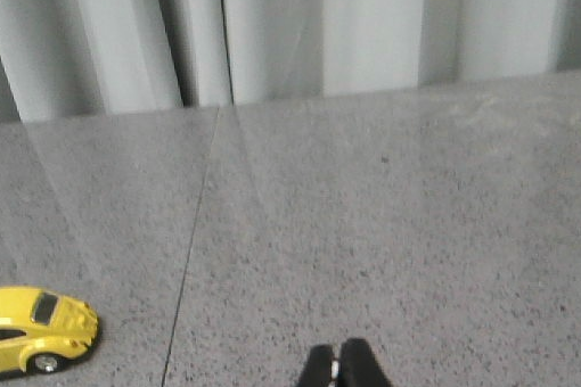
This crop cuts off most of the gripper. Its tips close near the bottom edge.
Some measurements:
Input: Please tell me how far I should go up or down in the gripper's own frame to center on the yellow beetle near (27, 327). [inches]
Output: down: 3.5
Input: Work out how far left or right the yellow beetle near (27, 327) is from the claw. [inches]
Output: left: 6.9
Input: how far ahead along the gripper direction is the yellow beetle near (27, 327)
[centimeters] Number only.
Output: 17.7
